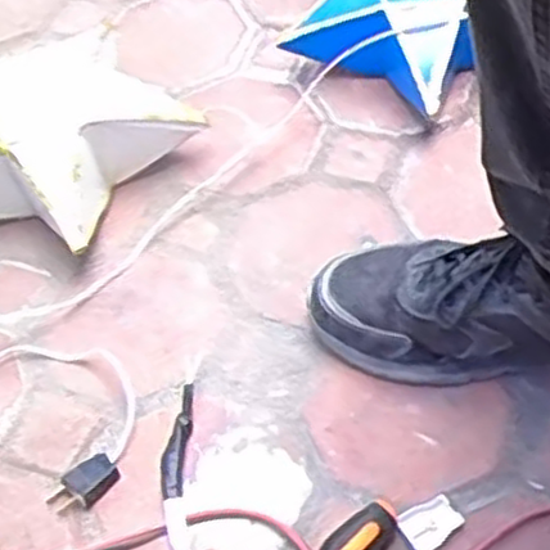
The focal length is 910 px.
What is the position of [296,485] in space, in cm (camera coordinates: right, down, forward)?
(1.5, 14.5, 62.9)

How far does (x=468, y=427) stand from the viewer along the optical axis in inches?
25.32

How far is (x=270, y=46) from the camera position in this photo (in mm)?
922

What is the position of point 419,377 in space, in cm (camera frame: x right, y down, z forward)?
(10.5, 7.4, 65.9)

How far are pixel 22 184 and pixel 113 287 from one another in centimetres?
11.5

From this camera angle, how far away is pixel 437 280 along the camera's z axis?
2.095 ft

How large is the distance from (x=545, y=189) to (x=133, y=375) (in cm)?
34.8

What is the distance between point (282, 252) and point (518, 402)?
0.232m

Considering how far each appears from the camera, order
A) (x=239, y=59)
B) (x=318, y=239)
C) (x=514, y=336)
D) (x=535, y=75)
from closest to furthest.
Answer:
1. (x=535, y=75)
2. (x=514, y=336)
3. (x=318, y=239)
4. (x=239, y=59)

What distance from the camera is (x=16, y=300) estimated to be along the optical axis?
0.752 meters

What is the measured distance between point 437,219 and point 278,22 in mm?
302

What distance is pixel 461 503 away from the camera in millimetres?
608

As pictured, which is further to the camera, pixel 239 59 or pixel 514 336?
pixel 239 59

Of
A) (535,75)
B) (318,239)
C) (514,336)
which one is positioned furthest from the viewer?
(318,239)

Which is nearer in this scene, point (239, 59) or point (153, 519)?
point (153, 519)

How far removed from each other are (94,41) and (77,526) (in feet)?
1.505

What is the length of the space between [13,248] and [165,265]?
136 millimetres

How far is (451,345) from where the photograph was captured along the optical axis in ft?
2.079

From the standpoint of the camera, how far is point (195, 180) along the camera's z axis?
817mm

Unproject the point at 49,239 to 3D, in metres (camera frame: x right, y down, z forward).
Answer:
(-0.195, -0.031, 0.797)

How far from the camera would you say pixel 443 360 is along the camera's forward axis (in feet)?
2.110

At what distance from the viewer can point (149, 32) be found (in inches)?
37.67

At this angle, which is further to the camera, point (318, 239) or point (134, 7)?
point (134, 7)
